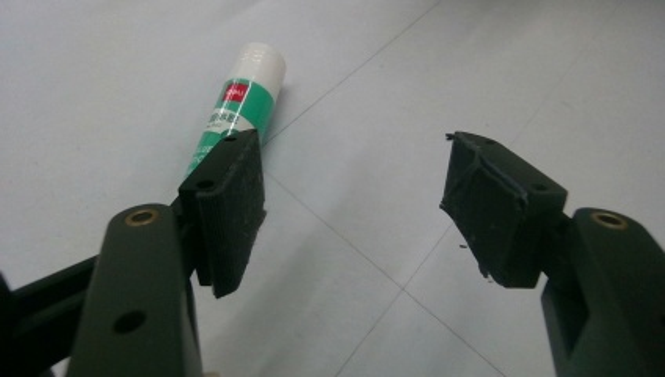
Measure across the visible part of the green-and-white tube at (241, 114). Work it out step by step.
Actual size ≈ 2.4 cm
Opposite edges: (216, 104), (266, 125)
Apparent size = √((266 - 216)² + (125 - 104)²) = 54 px
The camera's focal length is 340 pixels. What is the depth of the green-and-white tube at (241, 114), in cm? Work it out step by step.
Depth = focal length · actual size / apparent size = 340 · 2.4 / 54 = 15.1 cm
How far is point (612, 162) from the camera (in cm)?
17.4
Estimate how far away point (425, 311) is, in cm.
13.6
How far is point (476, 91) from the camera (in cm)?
19.1
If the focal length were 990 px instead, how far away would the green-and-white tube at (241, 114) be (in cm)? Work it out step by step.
Depth = focal length · actual size / apparent size = 990 · 2.4 / 54 = 44.0 cm
